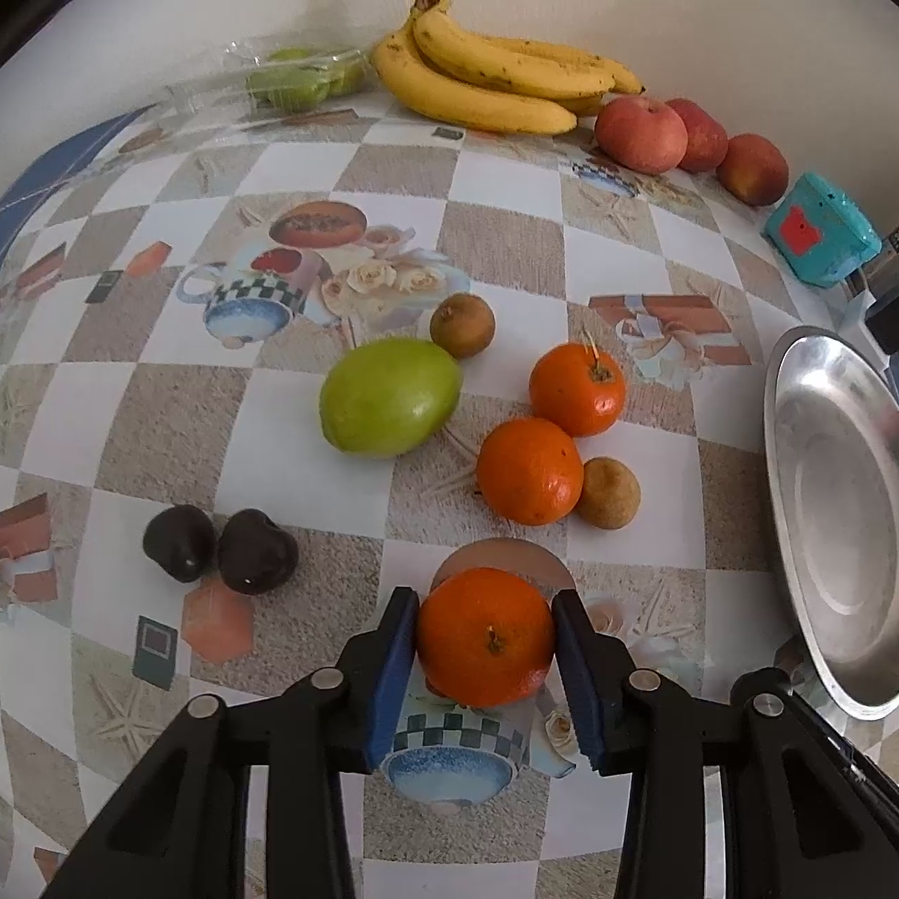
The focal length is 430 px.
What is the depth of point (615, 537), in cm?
15.9
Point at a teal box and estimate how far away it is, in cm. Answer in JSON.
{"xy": [797, 229], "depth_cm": 23.4}
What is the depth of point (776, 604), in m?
0.165
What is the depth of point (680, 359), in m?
0.193
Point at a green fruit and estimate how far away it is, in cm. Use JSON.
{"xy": [390, 391], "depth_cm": 12.5}
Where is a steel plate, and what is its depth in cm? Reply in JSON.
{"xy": [828, 525], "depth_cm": 18.6}
